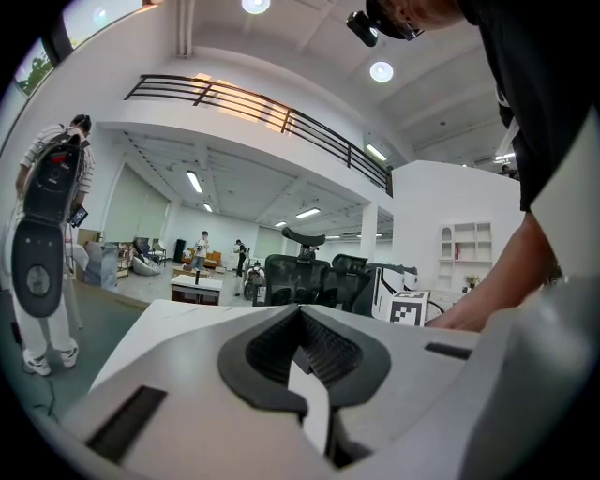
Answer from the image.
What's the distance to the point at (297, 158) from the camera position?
6.5 feet.
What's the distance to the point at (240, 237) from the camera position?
17.9 feet.
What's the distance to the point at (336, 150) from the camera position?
8.6 feet.
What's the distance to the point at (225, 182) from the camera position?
10.7 feet.
